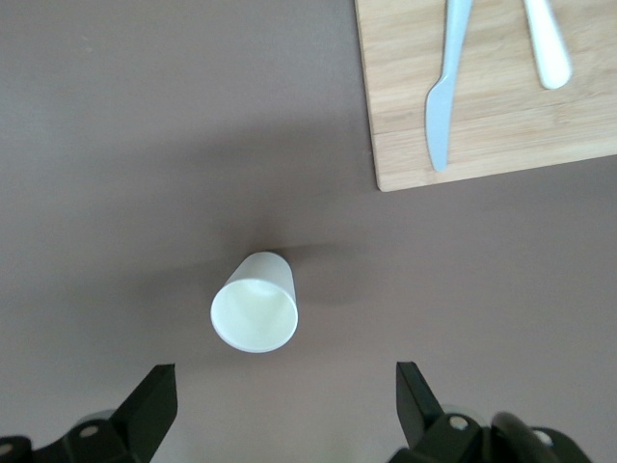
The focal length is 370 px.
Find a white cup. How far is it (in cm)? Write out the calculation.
Position in the image: (255, 304)
Opposite edges: (254, 254), (254, 352)
Span in the image = 352 − 254 = 98 px
Physical span ≈ 9.5 cm
Distance from the camera = focal length × physical span / span in the image = 370 × 9.5 / 98 = 35.9 cm
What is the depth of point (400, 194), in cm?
36.6
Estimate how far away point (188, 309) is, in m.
0.41
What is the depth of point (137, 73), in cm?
33.1
